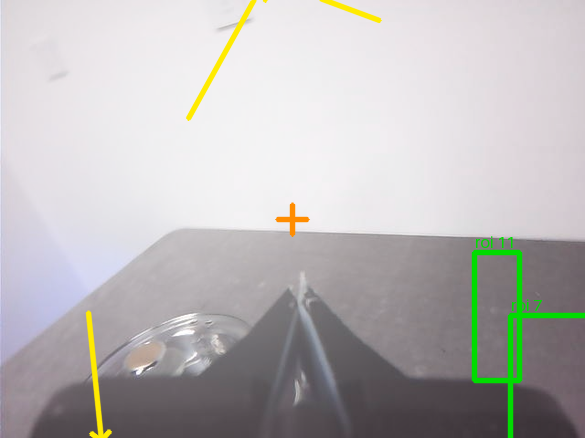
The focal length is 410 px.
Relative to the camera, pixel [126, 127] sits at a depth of 40.7 inches.
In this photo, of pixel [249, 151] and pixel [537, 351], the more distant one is pixel [249, 151].
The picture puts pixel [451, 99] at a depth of 26.9 inches.
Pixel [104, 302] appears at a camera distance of 35.3 inches.
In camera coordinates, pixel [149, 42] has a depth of 34.5 inches.
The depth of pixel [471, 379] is 20.8 inches.
